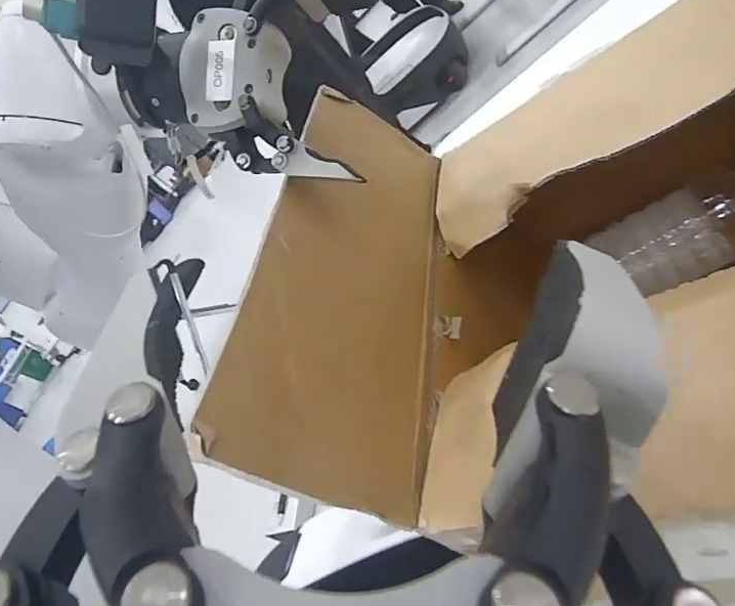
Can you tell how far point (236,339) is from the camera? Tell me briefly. Approximately 22.6 centimetres.
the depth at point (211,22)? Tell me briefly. About 27.7 centimetres from the camera.
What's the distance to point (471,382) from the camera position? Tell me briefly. The camera is 28.3 centimetres from point (471,382).
